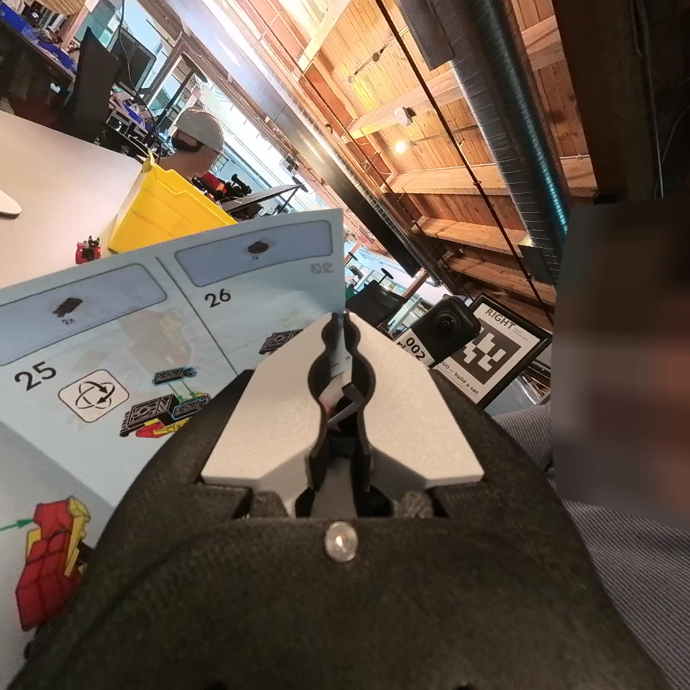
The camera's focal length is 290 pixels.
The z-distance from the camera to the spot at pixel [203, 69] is 496.3 centimeters.
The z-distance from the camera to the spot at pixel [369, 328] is 11.8 centimeters.
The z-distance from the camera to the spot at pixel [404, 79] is 378.8 centimeters.
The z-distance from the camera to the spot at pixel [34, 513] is 10.1 centimeters.
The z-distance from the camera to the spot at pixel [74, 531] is 10.5 centimeters.
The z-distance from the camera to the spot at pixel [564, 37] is 177.7 centimeters.
